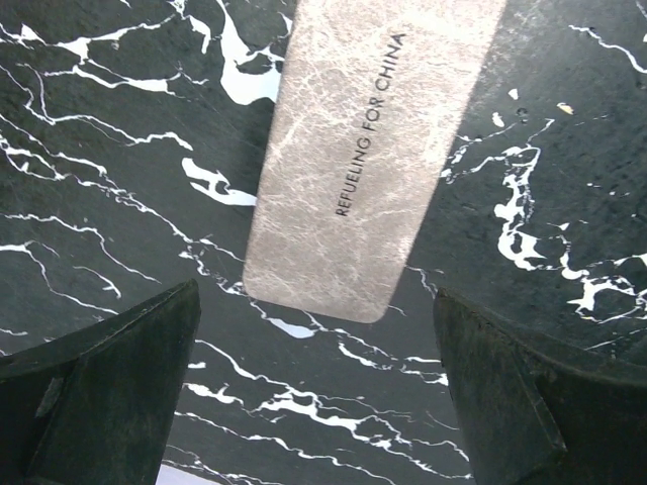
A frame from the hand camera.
Tell me the distance between the camera and the spot at x=276, y=87.
1: 8.3 cm
2: 16.9 cm

2

Tell me the distance between the camera and the spot at x=73, y=123.
1: 17.7 cm
2: 33.6 cm
3: 120.9 cm
4: 63.7 cm

1

Tell me the distance between the camera and the spot at x=533, y=113.
1: 17.1 cm
2: 37.5 cm
3: 3.5 cm
4: 7.8 cm

1

